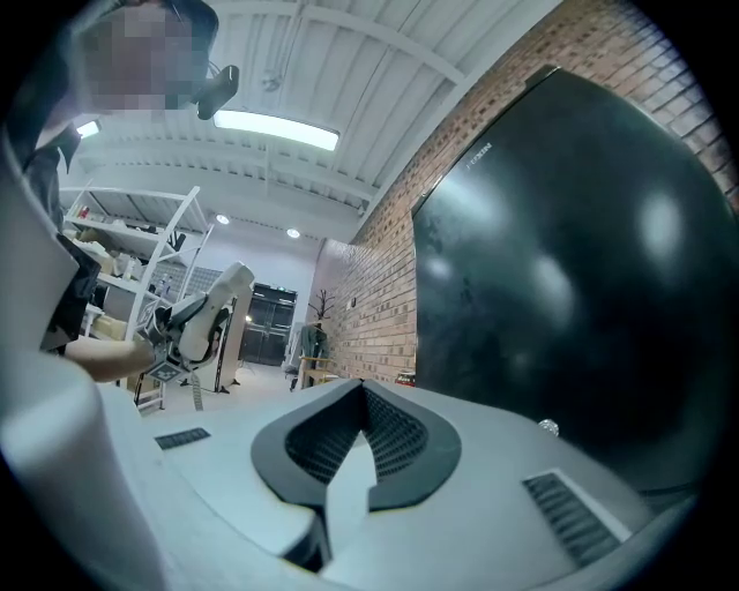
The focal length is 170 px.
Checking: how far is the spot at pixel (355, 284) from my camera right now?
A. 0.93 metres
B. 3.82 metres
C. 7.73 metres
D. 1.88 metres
D
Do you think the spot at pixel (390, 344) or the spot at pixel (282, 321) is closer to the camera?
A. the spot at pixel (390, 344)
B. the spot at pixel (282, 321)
A
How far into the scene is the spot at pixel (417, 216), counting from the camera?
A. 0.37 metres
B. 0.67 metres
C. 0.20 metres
A
